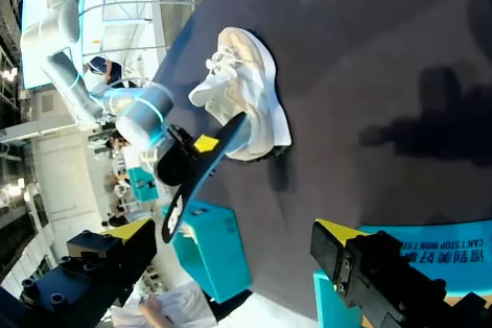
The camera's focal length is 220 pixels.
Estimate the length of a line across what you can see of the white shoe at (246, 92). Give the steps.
Actual size ~ 14.2 cm
Edge pixels: (214, 115), (275, 74)
Size in the image = sqrt((275 - 214)**2 + (115 - 74)**2) = 73 px
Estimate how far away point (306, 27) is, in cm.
33.4
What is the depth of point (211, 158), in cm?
34.1
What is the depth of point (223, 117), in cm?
43.2
